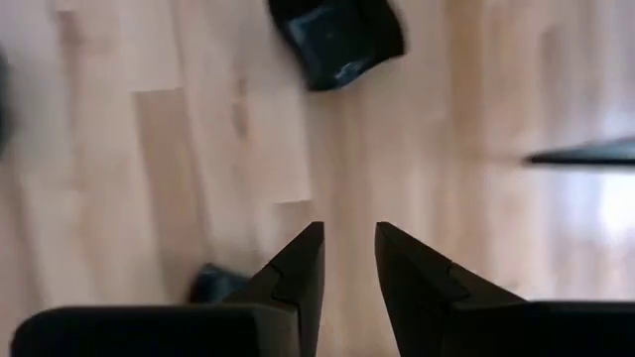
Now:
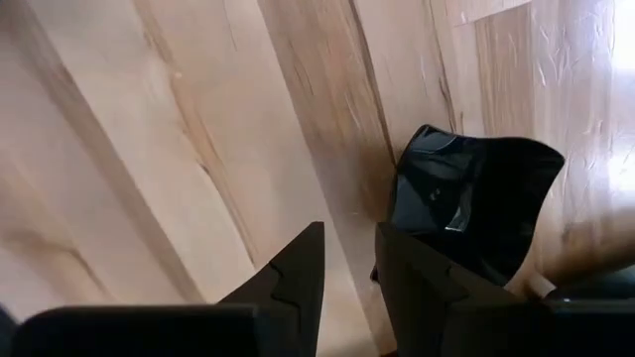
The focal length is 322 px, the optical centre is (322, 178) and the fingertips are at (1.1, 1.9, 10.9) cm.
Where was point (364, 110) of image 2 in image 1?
[201, 239]
